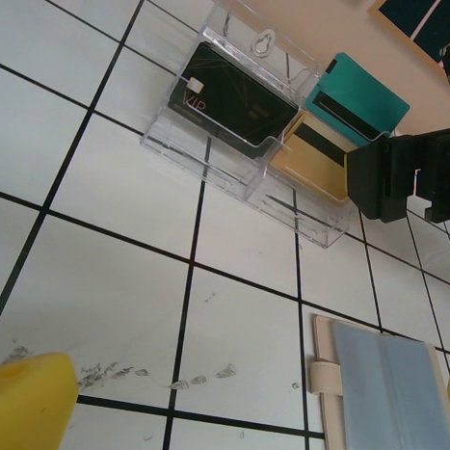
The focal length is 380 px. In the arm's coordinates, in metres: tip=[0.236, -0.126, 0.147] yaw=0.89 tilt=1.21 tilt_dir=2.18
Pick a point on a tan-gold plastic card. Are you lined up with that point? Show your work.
Tan-gold plastic card: at (317, 159)
Where the gripper would land, going straight down: (93, 445)
Offset right in the picture ≈ 0.116 m
Offset up in the picture ≈ 0.222 m
Picture right, in the arm's axes = (cos(yaw), sin(yaw)) = (cos(0.89), sin(0.89)) = (0.629, 0.777)
Picture up, in the arm's axes = (-sin(yaw), cos(yaw)) = (-0.777, 0.629)
Move = offset right * picture right + offset up * picture up = 0.116 * (0.629, 0.777) + 0.222 * (-0.777, 0.629) = (-0.100, 0.230) m
New position = tip + move = (0.236, -0.126) + (-0.100, 0.230) = (0.136, 0.104) m
Distance to move = sqrt((-0.100)^2 + 0.230^2) = 0.251 m
Lined up (within 0.02 m)? 0.251 >= 0.02, so no
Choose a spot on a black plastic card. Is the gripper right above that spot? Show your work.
Black plastic card: at (231, 96)
Where the gripper would land, going straight down: (93, 445)
Offset right in the picture ≈ 0.027 m
Offset up in the picture ≈ 0.237 m
Picture right, in the arm's axes = (cos(yaw), sin(yaw)) = (cos(0.89), sin(0.89)) = (0.629, 0.777)
Picture up, in the arm's axes = (-sin(yaw), cos(yaw)) = (-0.777, 0.629)
Move = offset right * picture right + offset up * picture up = 0.027 * (0.629, 0.777) + 0.237 * (-0.777, 0.629) = (-0.167, 0.170) m
New position = tip + move = (0.236, -0.126) + (-0.167, 0.170) = (0.069, 0.044) m
Distance to move = sqrt((-0.167)^2 + 0.170^2) = 0.238 m
Lined up (within 0.02 m)? 0.238 >= 0.02, so no
